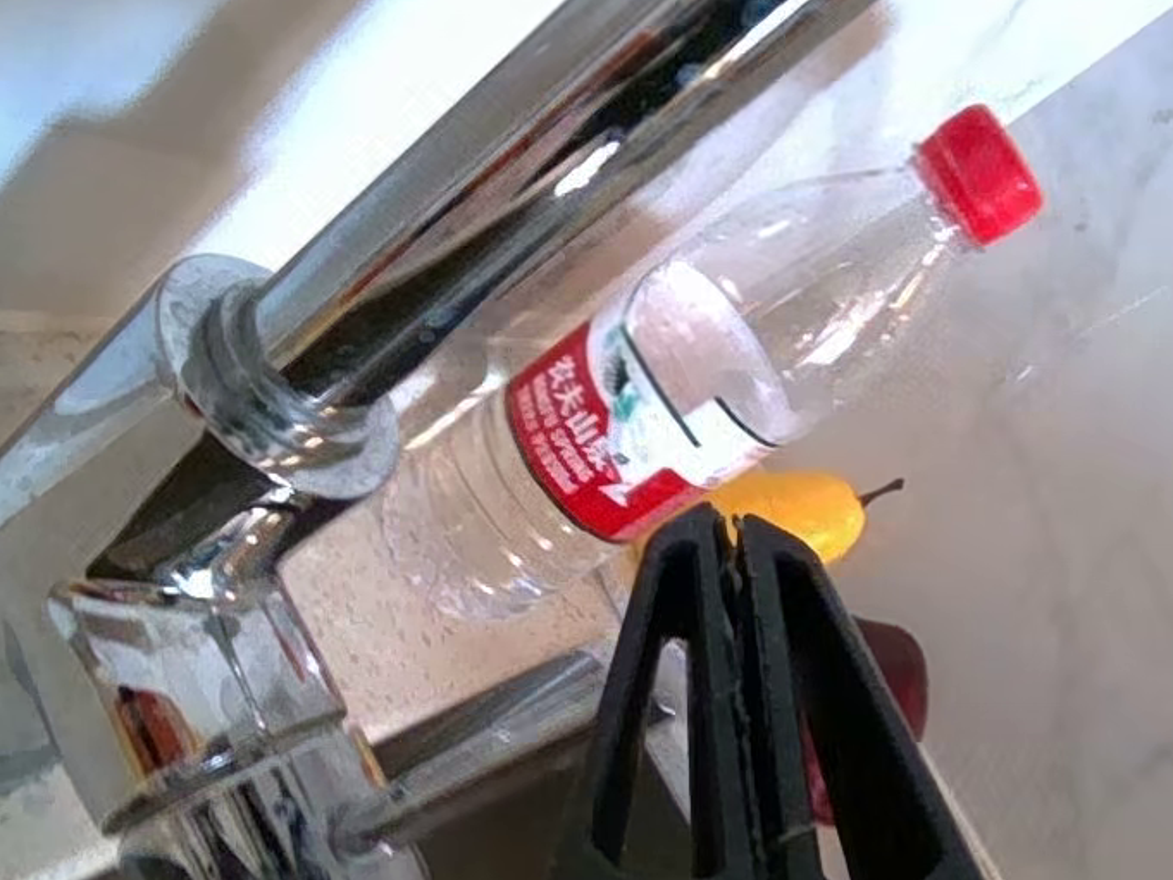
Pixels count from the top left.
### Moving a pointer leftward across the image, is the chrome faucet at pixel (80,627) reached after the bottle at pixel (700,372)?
Yes

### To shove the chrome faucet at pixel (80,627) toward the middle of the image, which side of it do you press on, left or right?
Left

